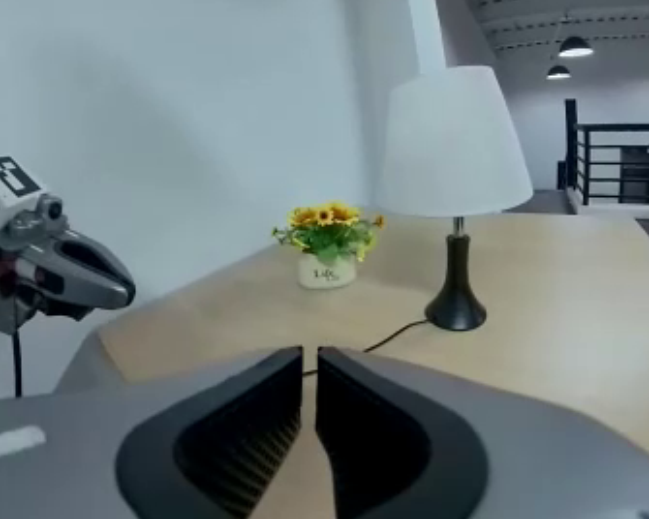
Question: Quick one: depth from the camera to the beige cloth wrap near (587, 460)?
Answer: I can't spot any beige cloth wrap.

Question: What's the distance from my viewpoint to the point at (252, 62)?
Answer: It's 72.0 cm away.

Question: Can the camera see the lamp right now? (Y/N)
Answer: Y

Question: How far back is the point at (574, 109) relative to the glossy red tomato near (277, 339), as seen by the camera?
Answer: I don't see a glossy red tomato.

